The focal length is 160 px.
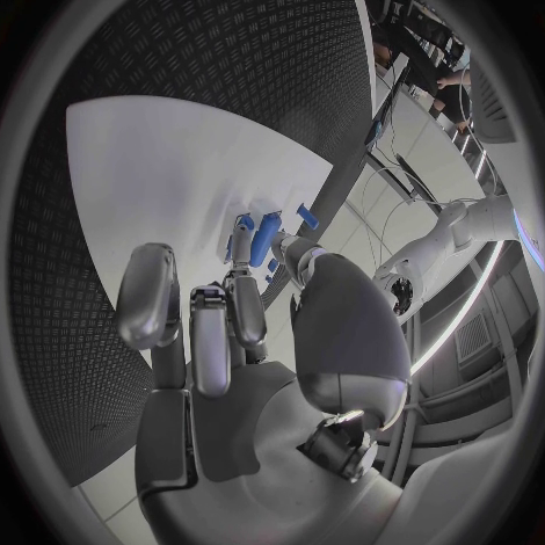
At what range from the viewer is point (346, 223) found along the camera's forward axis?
4.939 feet

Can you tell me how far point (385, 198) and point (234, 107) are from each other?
162.4 cm

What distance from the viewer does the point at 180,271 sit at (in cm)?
13.1

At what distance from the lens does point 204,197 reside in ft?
0.353

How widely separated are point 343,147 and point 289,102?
0.274m

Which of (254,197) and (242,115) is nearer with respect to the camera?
(242,115)

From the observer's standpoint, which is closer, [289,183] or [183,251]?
[183,251]

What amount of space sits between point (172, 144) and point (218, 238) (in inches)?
3.60

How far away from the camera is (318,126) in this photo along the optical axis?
6.61 inches

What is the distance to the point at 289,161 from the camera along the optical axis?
0.167m

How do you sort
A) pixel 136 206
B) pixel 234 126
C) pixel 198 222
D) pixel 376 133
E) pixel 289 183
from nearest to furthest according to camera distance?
pixel 136 206, pixel 234 126, pixel 198 222, pixel 289 183, pixel 376 133

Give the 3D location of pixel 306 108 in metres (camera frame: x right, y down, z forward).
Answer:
(0.036, -0.139, 0.128)

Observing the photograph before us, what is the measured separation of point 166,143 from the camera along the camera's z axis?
0.202 ft

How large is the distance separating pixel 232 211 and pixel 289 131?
90 mm

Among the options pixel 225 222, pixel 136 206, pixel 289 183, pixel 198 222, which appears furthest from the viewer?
pixel 289 183

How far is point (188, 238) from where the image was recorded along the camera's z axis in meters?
0.117

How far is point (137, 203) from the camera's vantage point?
0.218 ft

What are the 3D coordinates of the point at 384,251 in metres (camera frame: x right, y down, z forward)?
(1.140, -0.174, 1.344)

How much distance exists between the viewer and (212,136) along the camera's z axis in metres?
0.081

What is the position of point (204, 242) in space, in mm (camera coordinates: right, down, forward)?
(-64, -22, 138)

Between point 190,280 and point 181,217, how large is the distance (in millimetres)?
68

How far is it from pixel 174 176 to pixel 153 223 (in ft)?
0.092
